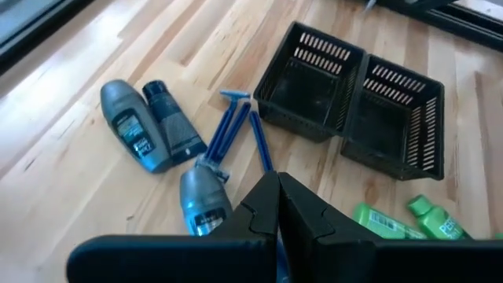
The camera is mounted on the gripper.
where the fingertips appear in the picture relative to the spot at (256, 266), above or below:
above
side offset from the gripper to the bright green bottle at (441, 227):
right: 19.7 cm
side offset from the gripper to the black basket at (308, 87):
right: 6.9 cm
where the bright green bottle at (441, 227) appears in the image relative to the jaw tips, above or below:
below
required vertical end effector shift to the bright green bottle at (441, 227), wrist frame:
down: 12.6 cm
